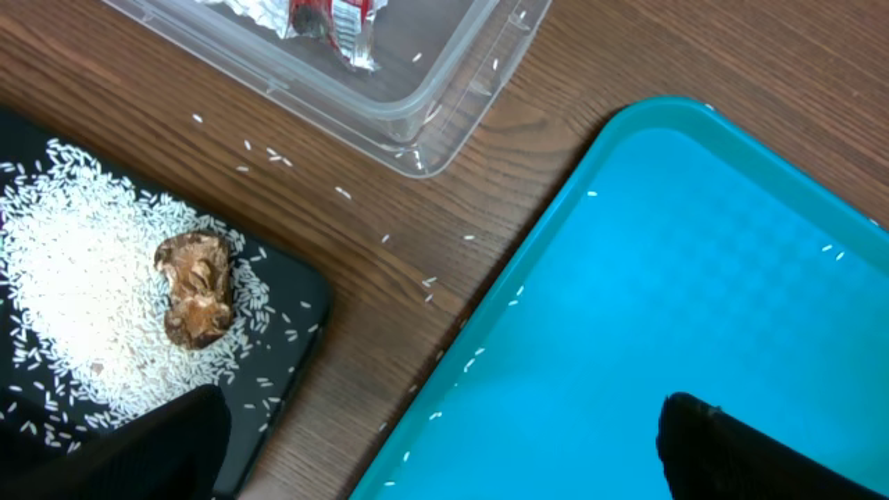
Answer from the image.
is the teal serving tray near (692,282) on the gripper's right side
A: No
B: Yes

B

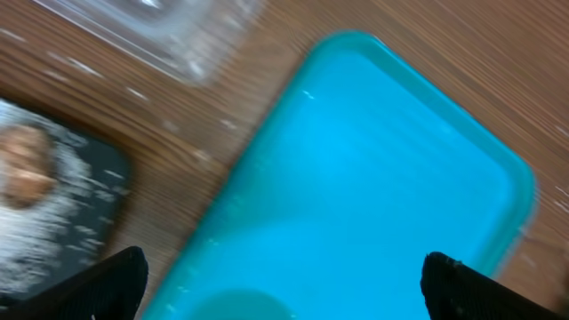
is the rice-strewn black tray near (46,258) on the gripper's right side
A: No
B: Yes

A

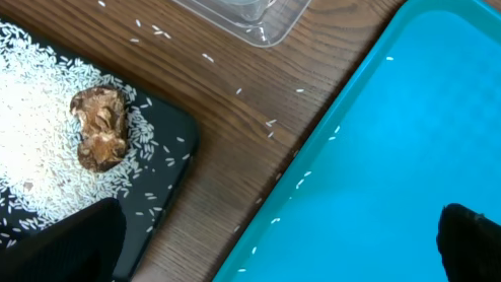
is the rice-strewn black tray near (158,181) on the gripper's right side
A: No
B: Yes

A

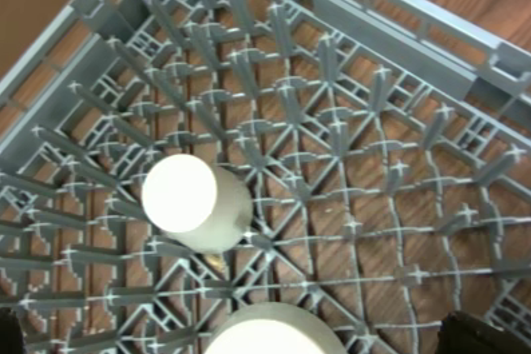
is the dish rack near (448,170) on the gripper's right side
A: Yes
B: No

A

